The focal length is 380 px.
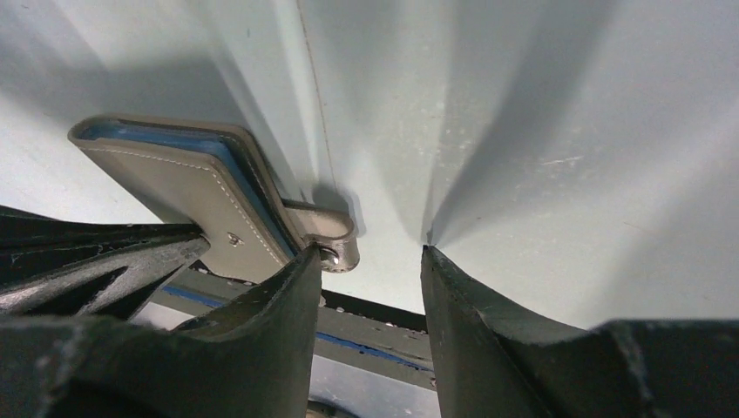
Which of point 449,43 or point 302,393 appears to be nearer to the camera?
point 449,43

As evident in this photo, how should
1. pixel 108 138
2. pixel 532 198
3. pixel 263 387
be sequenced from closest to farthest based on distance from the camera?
pixel 263 387
pixel 532 198
pixel 108 138

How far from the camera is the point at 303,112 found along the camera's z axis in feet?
0.370

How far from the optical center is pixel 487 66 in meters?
0.084

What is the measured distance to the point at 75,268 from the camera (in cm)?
13.2

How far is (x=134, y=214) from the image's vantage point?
21.9cm

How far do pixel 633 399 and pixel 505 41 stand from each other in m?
0.069

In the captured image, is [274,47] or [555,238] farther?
[555,238]

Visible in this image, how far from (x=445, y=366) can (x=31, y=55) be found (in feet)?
0.568

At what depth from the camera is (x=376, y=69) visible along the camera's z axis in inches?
3.68

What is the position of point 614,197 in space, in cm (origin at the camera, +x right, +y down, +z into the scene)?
(6.6, -0.4, 10.2)

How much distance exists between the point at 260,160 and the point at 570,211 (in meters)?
0.104

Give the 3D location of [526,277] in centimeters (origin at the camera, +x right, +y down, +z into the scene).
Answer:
(6.0, 2.6, 14.5)

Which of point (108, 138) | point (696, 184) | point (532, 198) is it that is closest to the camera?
point (696, 184)

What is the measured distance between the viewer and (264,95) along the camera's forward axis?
0.112m

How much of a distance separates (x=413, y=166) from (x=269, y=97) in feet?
0.158

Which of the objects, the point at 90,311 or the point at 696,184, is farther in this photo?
the point at 90,311

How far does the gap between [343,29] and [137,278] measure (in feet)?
0.456

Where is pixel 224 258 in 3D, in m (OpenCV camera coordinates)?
(-0.075, 0.024, 0.190)

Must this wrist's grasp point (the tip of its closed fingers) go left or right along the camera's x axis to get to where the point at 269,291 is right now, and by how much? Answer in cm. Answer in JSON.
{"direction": "left", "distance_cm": 2.6}

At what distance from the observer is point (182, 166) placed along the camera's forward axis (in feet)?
0.421

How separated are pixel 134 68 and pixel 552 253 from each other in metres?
0.153

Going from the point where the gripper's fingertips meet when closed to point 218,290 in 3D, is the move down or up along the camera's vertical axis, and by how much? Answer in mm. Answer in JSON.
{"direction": "down", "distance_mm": 43}

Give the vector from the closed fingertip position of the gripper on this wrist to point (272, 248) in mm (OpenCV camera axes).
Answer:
(-43, -1, 12)

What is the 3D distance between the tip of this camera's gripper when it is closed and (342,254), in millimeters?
20

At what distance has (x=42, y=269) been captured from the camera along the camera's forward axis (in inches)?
4.94

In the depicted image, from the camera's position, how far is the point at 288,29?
9.2cm
